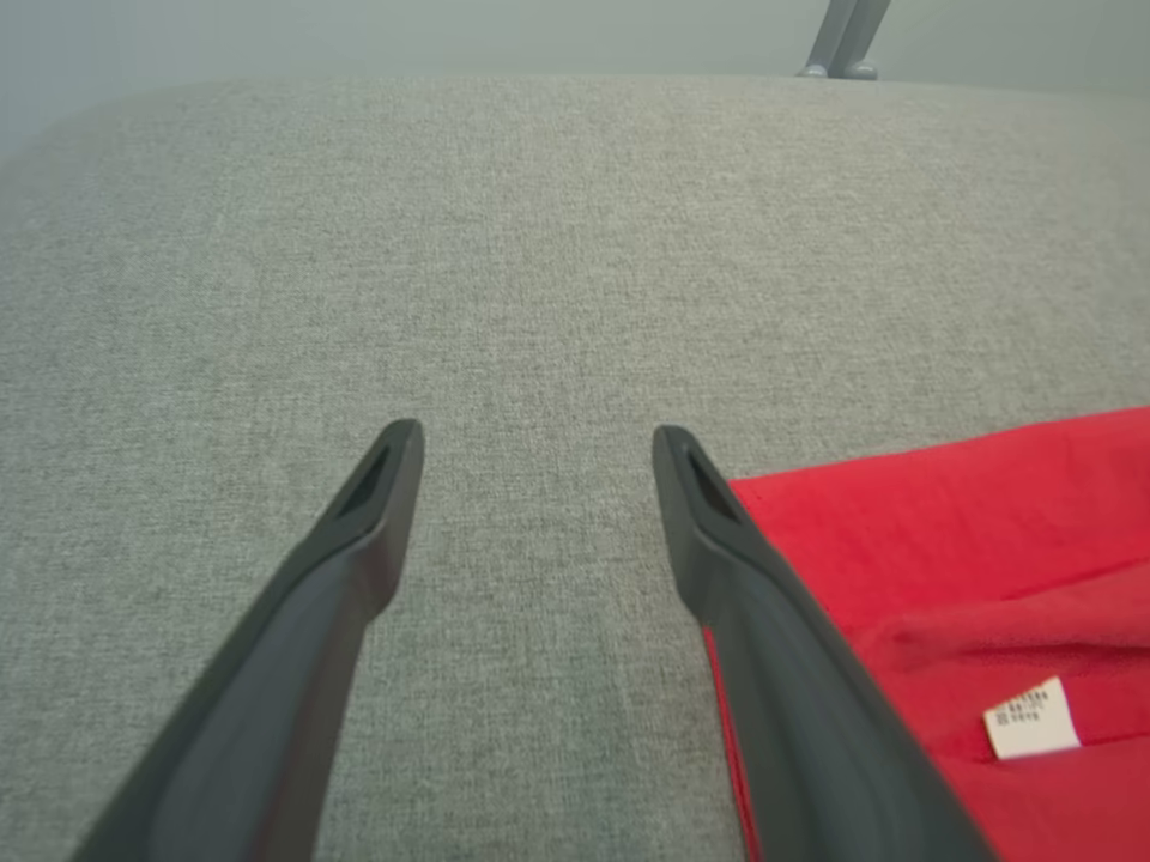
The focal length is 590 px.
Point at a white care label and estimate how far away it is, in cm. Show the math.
Pixel: (1028, 722)
Edge pixels: (1021, 695), (1038, 753)
Size in pixels = sqrt((1038 - 1021)**2 + (753 - 695)**2) = 60 px
Physical size ~ 1.3 cm
Distance = focal length * physical size / size in pixels = 590 * 1.3 / 60 = 12.8 cm
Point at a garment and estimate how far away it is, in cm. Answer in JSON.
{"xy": [1033, 554], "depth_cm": 15.0}
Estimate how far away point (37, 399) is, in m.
0.180
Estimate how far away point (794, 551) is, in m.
0.152
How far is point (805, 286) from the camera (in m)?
0.208
